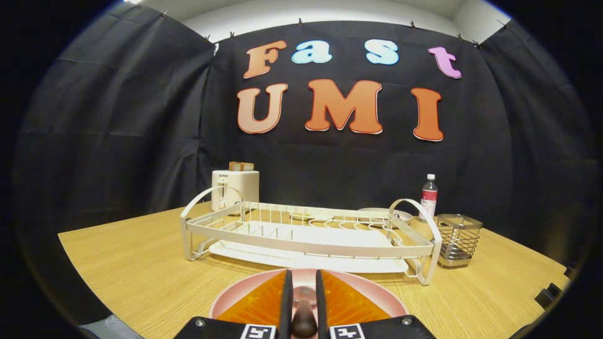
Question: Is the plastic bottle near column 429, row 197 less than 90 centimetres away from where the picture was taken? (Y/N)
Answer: Y

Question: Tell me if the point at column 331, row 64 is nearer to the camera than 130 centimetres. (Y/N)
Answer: Y

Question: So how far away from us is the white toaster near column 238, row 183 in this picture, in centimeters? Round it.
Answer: 61

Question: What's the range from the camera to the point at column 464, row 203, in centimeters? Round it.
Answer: 70

